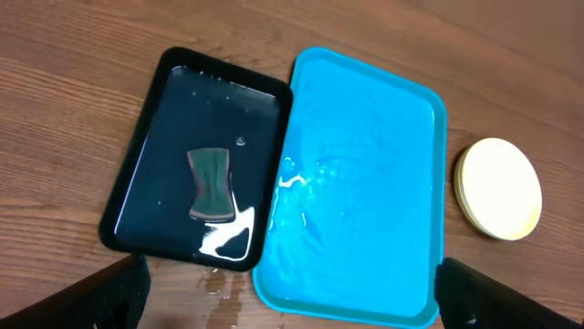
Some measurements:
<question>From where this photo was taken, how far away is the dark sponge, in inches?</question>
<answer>15.5</answer>
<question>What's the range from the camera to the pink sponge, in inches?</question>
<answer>No pink sponge in view.</answer>
